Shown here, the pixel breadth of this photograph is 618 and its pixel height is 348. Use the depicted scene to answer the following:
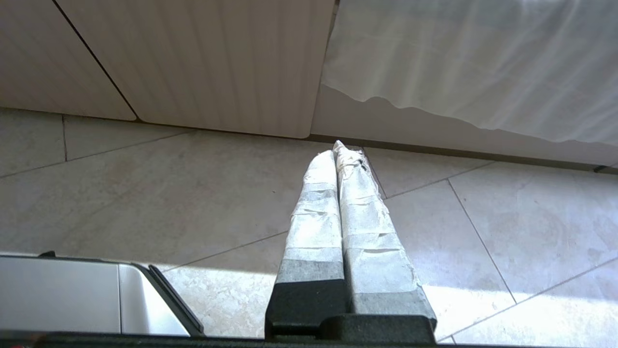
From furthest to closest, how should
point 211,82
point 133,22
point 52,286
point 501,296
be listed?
point 501,296
point 211,82
point 133,22
point 52,286

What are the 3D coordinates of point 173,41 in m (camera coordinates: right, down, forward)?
(-0.234, -0.225, 0.517)

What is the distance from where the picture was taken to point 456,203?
0.807 m

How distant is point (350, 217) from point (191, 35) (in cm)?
51.4

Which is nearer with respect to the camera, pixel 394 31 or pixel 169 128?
pixel 394 31

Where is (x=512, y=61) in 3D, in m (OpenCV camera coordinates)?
(0.338, -0.192, 0.518)

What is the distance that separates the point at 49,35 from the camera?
0.517m

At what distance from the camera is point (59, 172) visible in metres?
0.731

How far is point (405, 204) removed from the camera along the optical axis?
79.0 centimetres

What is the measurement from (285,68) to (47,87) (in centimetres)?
52.2

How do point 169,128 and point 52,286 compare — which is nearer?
point 52,286

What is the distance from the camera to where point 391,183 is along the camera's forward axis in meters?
0.807

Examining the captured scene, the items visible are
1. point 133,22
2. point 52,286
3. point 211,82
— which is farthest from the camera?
point 211,82

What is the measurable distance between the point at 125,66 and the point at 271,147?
1.202ft

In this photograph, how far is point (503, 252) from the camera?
30.27 inches

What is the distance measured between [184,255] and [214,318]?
5.96 inches

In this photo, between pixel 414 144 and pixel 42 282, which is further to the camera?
pixel 414 144

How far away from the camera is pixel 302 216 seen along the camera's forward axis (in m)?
0.100

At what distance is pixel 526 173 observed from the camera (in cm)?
87.1

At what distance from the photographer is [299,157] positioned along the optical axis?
80.9 centimetres

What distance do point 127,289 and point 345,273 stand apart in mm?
448

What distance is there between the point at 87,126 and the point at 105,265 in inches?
20.42

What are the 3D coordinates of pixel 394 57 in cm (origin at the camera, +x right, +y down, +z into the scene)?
(14.1, -20.2, 53.1)
